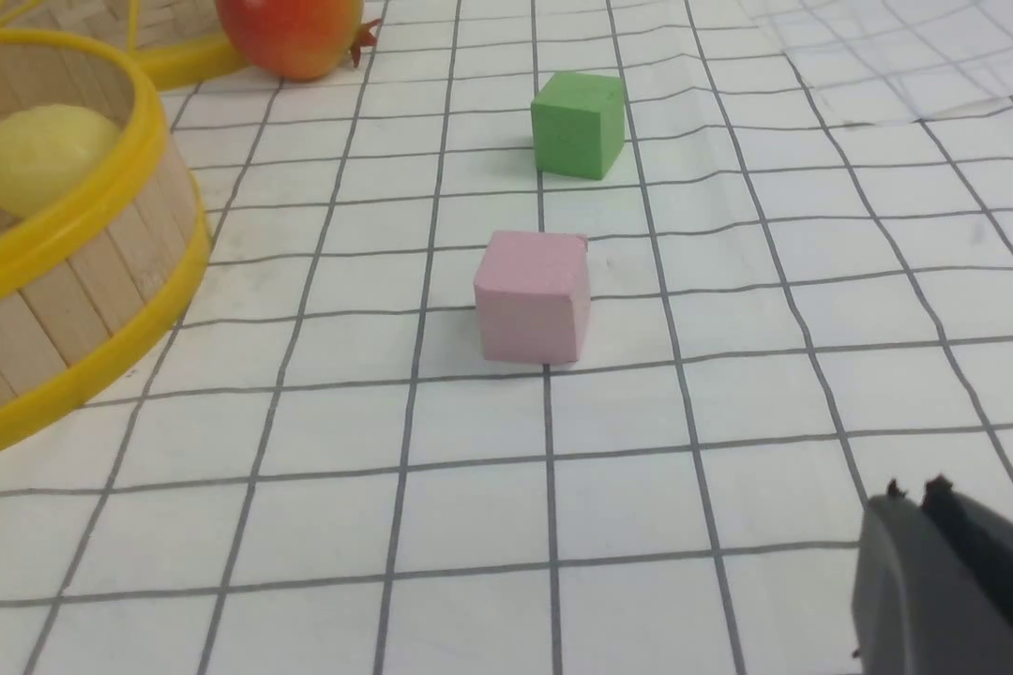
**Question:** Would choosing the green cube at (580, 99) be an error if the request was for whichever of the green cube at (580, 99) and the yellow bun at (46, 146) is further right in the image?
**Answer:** No.

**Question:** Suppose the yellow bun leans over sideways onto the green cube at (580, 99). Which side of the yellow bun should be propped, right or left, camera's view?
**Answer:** Right.

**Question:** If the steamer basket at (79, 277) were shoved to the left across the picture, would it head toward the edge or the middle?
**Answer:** The edge.

